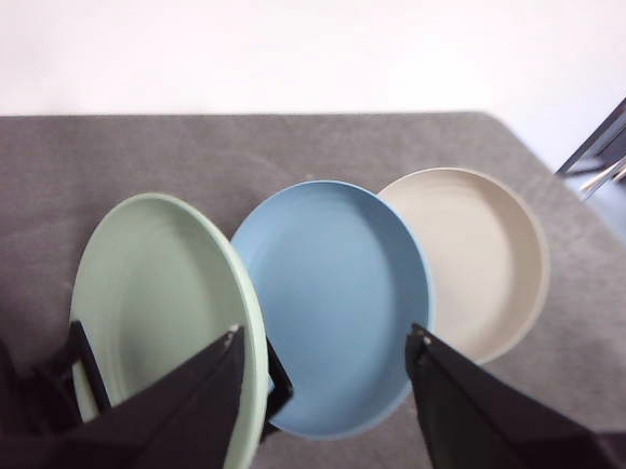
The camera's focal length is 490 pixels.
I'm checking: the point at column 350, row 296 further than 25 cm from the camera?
yes
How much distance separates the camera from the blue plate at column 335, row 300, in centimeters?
39.5
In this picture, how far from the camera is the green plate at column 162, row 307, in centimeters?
33.3
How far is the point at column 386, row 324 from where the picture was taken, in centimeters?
36.0
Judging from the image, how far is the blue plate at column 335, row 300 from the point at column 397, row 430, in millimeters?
157
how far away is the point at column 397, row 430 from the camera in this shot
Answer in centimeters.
45.7
